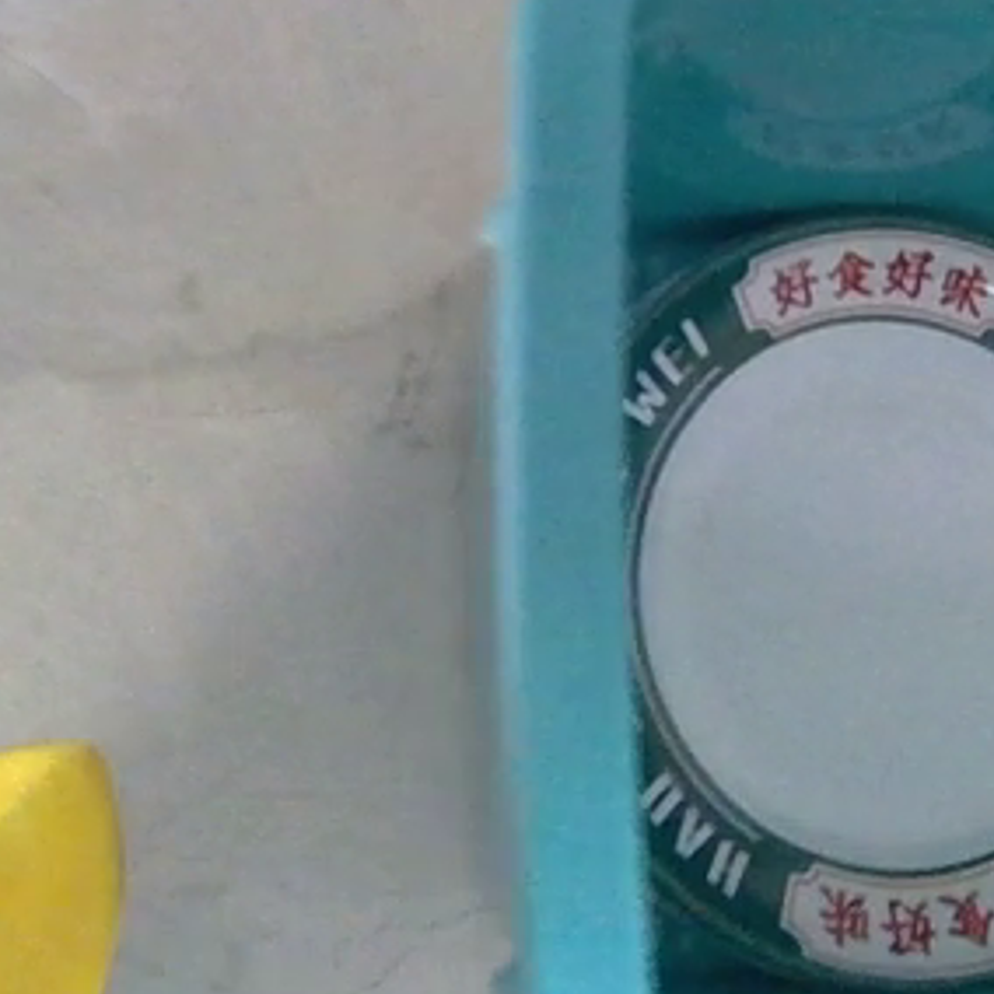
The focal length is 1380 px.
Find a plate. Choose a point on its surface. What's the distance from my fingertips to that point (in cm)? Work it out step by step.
Where the fingertips would meet: at (586, 815), depth ≈ 9.3 cm
Plate: at (929, 607), depth ≈ 33.7 cm
Forward = object depth − fingertip depth = 33.7 − 9.3 = 24.4 cm
Right of the fingertips ≈ 8.6 cm
Down from the fingertips ≈ 4.1 cm
Total distance = √(forward² + right² + down²) = √(24.4² + 8.6² + 4.1²) = 26.2 cm
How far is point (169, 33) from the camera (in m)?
0.350
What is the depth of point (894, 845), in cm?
32.1
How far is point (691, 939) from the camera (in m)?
0.317
